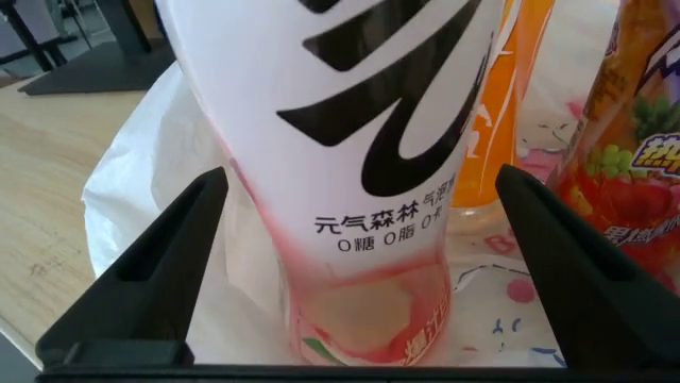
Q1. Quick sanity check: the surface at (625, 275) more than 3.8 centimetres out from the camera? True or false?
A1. True.

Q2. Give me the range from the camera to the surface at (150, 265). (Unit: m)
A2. 0.083

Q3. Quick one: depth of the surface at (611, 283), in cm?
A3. 7.5

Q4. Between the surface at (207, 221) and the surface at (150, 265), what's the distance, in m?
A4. 0.022

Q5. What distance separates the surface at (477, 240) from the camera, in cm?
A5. 19.9

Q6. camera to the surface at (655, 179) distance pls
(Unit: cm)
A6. 13.8

